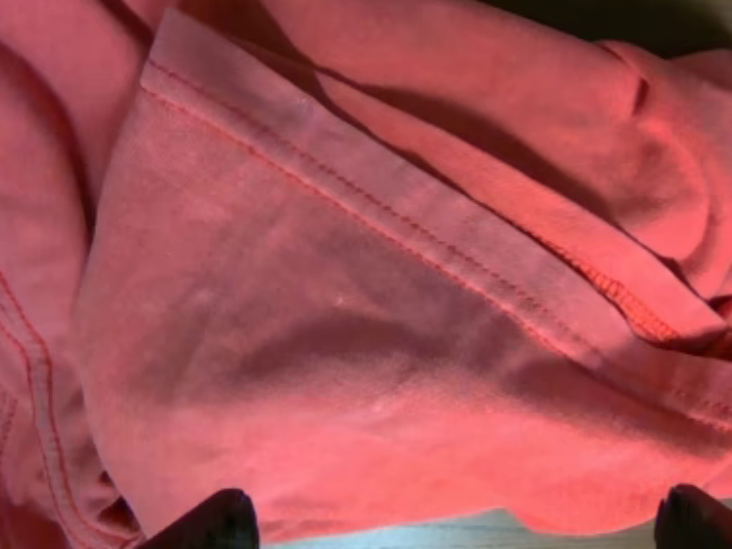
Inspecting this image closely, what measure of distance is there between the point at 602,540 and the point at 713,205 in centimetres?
16.5

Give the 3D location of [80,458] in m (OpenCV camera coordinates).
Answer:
(-0.080, 0.053, 0.192)

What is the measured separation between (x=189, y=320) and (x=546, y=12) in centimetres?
12.5

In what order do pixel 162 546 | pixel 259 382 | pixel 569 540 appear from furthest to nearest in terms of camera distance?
pixel 569 540
pixel 259 382
pixel 162 546

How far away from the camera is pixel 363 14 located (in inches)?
6.17

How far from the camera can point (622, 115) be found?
16.2 centimetres

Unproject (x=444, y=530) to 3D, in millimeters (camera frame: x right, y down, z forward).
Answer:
(32, 104, 251)

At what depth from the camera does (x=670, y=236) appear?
0.547ft

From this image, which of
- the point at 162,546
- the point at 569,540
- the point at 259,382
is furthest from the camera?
the point at 569,540

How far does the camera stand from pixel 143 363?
164mm

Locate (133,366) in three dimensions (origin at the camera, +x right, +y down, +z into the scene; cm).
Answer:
(-5.6, 2.3, 16.4)

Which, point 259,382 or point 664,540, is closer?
point 664,540

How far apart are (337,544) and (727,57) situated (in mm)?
220

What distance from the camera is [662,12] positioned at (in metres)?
0.172

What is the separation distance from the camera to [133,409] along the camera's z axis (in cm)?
16.4

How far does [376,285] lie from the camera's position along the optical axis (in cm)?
16.0

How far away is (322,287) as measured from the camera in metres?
0.160

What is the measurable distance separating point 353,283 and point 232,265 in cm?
3.0

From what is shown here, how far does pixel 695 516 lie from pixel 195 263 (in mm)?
125

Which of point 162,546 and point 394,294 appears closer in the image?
point 162,546

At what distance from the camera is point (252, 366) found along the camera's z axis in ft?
0.523

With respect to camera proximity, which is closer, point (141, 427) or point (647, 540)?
point (141, 427)

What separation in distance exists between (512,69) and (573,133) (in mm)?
23
